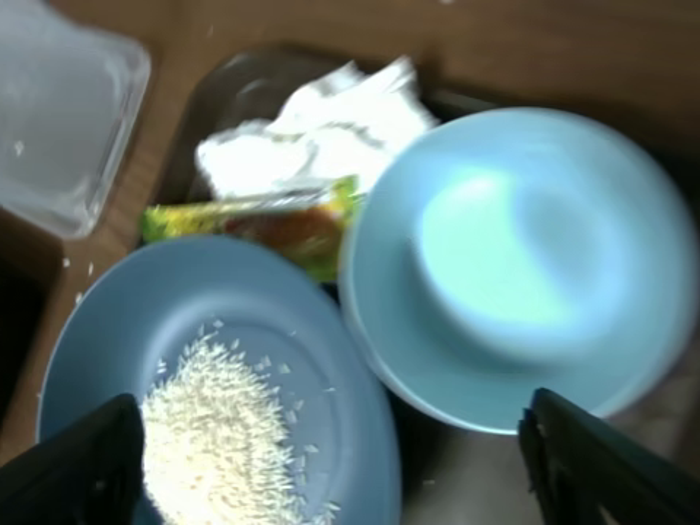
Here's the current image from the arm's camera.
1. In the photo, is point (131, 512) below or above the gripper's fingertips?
Below.
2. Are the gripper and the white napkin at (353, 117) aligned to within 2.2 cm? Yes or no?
No.
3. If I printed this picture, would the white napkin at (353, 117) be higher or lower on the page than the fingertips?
Higher.
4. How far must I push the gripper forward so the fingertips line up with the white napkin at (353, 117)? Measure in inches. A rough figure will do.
6 in.
